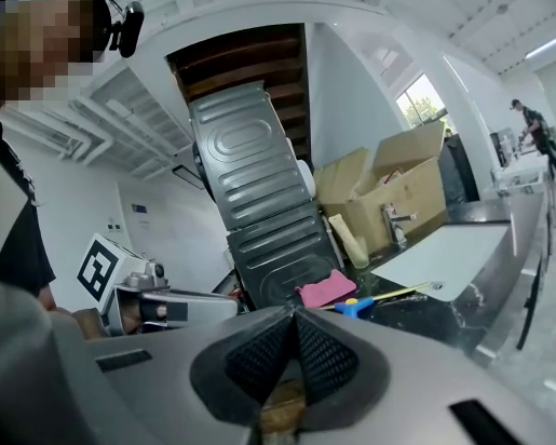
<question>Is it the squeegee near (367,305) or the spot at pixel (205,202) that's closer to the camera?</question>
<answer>The squeegee near (367,305).</answer>
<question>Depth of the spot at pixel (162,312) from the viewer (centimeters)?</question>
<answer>13.7 cm.</answer>
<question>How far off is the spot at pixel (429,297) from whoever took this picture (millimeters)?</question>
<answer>219 mm.</answer>
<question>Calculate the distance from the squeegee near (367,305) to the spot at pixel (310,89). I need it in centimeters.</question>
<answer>204.1 cm.</answer>
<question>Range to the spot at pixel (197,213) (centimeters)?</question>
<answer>383.2 cm.</answer>
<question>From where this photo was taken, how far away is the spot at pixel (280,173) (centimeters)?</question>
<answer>82.4 cm.</answer>
